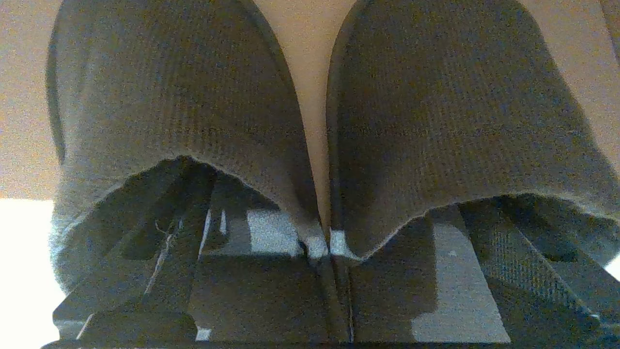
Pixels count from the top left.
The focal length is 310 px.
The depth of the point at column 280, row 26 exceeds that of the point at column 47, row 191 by 3.5 cm.
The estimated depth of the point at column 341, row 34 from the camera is 16.6 cm.
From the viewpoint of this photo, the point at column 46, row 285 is 12.3 cm away.
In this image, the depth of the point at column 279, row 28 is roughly 16.8 cm.
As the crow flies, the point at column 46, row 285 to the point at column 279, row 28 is 15.8 cm.
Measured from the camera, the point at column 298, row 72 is 16.5 cm away.
